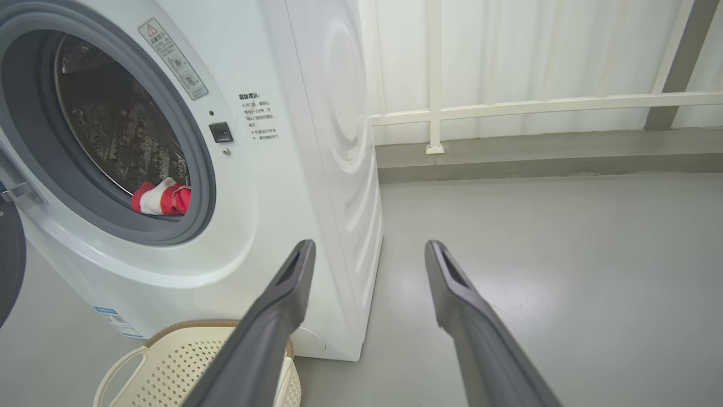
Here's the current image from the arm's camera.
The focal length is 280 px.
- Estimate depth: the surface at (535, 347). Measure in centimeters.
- The surface at (535, 347) sits about 50.2 centimeters away.
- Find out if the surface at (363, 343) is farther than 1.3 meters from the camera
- No.
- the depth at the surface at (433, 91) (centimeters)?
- The camera is 99.5 centimeters from the surface at (433, 91).
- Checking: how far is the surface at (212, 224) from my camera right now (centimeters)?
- Close to 39.6 centimeters.
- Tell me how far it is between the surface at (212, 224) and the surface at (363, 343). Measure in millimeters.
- Close to 375 millimeters.
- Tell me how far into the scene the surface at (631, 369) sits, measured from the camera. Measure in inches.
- It's roughly 17.3 inches from the lens.
